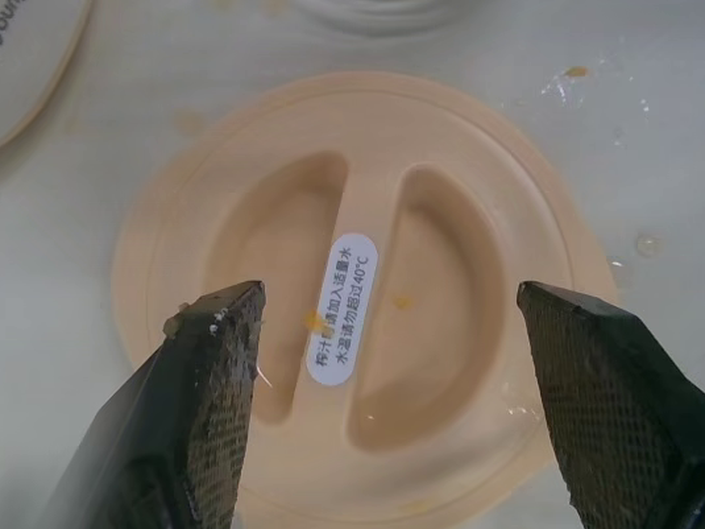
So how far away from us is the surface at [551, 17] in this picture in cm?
17.6 cm.
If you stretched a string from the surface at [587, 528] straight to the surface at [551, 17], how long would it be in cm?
16.0 cm.
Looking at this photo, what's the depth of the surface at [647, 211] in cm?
16.7 cm.
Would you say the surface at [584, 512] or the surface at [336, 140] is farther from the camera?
The surface at [336, 140].
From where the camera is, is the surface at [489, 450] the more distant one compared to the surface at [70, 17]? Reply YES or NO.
NO.
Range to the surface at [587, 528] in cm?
7.9 cm.
